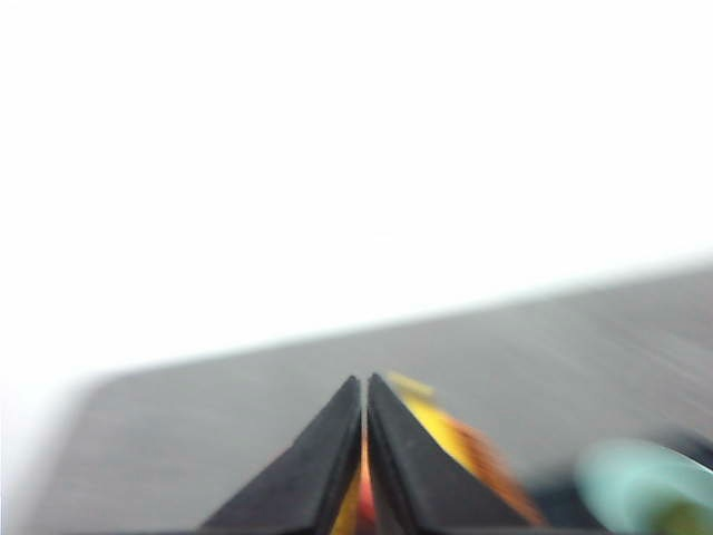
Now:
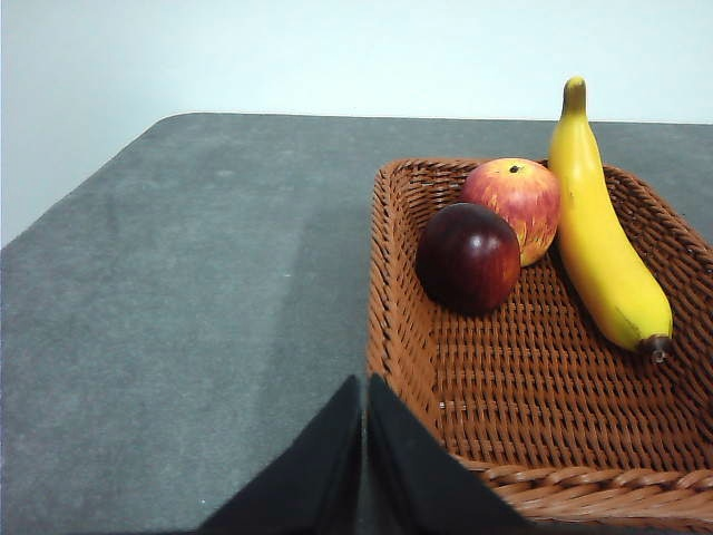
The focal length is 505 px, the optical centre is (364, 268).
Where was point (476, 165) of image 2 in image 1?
hidden
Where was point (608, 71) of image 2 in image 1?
[436, 268]
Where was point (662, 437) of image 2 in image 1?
out of view
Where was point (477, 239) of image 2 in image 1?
out of view
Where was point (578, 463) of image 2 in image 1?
out of view
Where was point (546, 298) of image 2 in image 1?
out of view
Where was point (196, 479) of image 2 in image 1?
out of view
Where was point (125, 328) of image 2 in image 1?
out of view
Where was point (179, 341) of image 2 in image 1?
out of view
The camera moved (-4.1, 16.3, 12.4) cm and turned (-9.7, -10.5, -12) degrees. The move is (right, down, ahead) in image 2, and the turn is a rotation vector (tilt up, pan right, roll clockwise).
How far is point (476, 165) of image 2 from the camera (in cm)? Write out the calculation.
In image 1: hidden, so can't triangulate
Depth by eye ≈ 39.8 cm
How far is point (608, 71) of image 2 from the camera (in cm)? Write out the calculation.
In image 1: (436, 268)
Lens distortion: small
Without the rotation = (436, 268) rotated by (9.7, 10.5, 12) degrees = (543, 206)
Shift in y = 206 − 71 = 135 px
Pixels from centre = 206 − 268 = -62 px
Depth = (focal length × move down − pixels from centre × move ahead) ÷ shift = (505 × 16.3 − (-62) × 12.4) ÷ 135 = (8231.5 − (-768.8)) ÷ 135 = 9000.3 ÷ 135 = 66.7 cm
